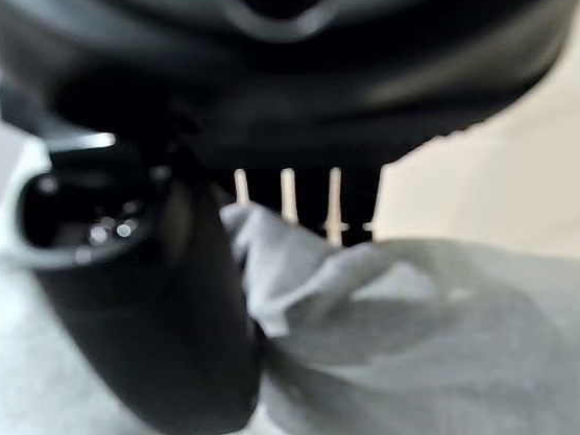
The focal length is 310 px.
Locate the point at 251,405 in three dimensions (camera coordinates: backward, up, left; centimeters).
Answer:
(-9.6, -5.8, 1.2)

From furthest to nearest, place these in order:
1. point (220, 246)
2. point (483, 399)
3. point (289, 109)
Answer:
point (483, 399)
point (220, 246)
point (289, 109)

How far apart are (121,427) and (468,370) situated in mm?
116

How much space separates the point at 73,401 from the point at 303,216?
3.85 inches

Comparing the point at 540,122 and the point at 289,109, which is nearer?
the point at 289,109

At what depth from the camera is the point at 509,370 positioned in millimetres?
110

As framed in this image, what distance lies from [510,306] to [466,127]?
8.9 cm

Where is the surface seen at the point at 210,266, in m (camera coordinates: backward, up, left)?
(-0.072, -0.011, 0.018)

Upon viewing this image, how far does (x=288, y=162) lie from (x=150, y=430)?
0.090 metres

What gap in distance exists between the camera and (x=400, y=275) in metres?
0.121

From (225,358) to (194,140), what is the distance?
0.055 metres

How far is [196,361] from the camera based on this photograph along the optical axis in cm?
7.7

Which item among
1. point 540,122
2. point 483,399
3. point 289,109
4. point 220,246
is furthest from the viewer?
point 540,122

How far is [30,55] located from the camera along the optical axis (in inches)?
1.99

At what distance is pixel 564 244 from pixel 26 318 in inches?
13.94

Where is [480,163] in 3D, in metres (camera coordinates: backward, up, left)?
(-0.358, 0.063, -0.220)

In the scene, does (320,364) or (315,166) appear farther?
(320,364)

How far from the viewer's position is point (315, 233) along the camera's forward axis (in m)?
0.138

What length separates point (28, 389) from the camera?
9.3 centimetres

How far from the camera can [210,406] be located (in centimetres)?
8.7

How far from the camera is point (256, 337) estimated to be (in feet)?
0.358

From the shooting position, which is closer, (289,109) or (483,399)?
(289,109)

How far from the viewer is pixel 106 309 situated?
0.062 metres
